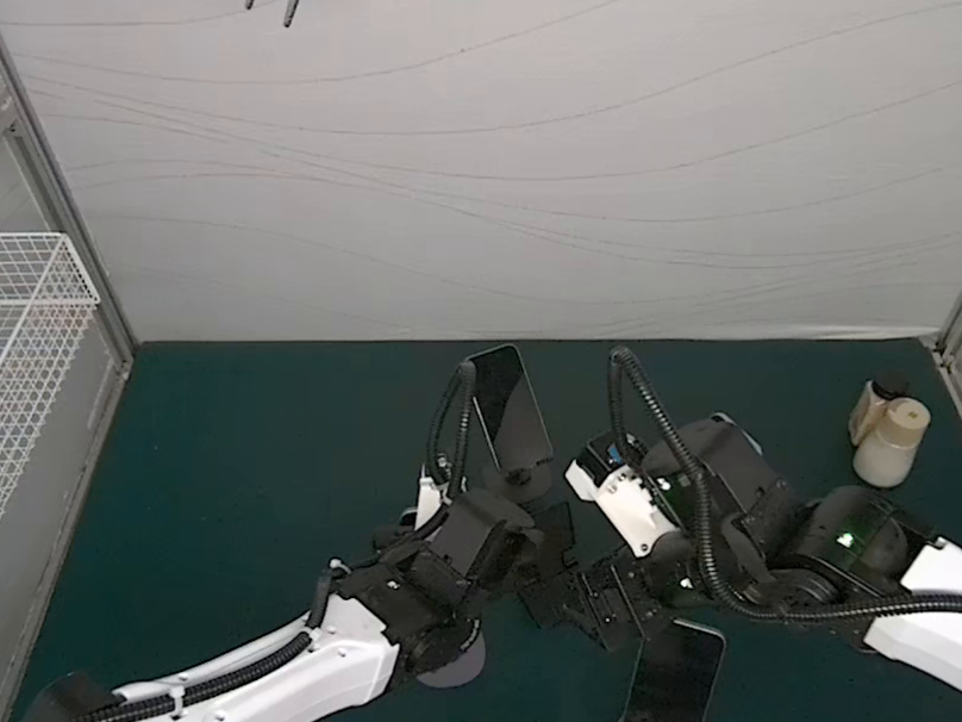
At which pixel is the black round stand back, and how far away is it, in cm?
(510, 485), 109.3 cm
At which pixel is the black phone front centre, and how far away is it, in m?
(689, 659), 0.745 m
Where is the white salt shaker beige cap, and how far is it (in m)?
(886, 459), 1.063 m
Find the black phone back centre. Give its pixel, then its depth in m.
(499, 379), 1.022 m
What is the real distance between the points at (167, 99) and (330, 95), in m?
0.183
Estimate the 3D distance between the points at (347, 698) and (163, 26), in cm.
73.5
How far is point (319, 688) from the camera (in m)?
0.537
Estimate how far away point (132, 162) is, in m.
1.051
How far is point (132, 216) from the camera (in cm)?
109.6
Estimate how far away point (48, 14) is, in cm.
91.0
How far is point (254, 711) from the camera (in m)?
0.492
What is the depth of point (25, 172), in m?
1.022
